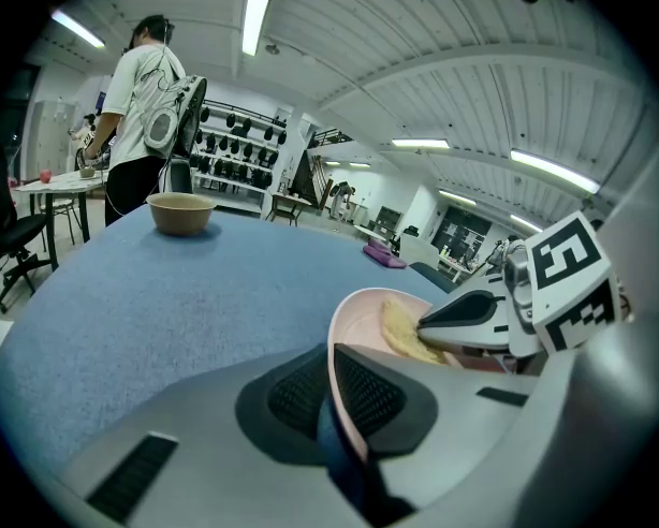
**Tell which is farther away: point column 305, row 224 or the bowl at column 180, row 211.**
point column 305, row 224

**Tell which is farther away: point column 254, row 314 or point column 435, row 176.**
point column 435, row 176

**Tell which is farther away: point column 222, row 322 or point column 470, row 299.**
point column 470, row 299

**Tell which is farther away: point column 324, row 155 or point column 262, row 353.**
point column 324, row 155

